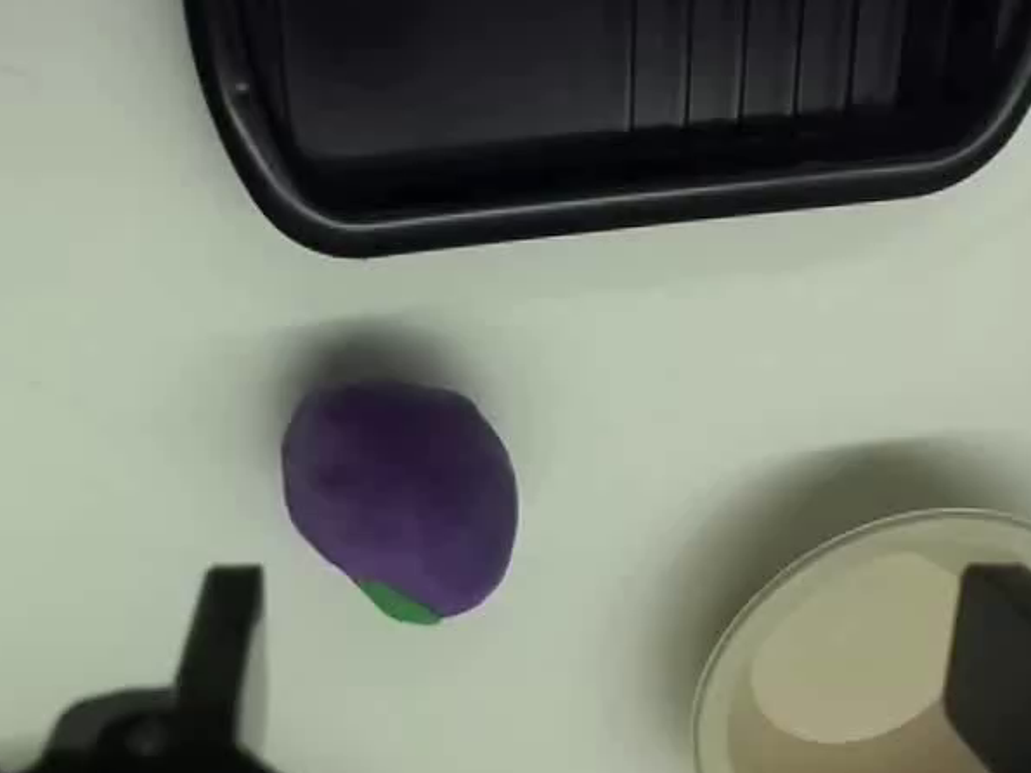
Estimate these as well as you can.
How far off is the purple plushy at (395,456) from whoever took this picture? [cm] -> 37.0 cm
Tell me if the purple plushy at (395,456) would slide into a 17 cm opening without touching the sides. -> yes
